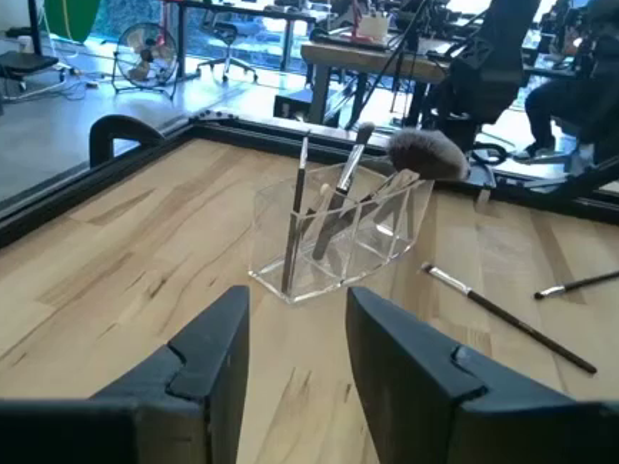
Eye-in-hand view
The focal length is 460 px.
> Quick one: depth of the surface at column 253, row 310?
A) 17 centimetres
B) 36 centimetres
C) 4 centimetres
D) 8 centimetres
B)
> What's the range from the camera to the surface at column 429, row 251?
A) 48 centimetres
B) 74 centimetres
A)
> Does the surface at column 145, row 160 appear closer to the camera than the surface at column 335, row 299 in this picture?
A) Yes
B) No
B)
